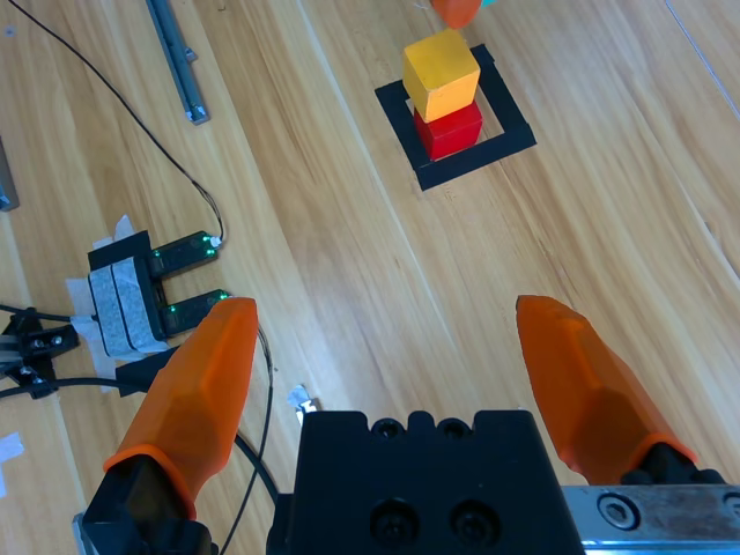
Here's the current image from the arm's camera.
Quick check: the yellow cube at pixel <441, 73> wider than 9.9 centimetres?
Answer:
Nope
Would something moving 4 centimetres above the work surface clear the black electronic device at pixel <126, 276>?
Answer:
Yep
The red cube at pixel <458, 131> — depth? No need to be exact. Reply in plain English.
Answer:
The red cube at pixel <458, 131> sits 34 centimetres from the camera.
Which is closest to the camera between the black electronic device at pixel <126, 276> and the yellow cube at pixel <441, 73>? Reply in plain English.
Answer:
When the black electronic device at pixel <126, 276> and the yellow cube at pixel <441, 73> are compared by distance to the camera, the closer is the yellow cube.
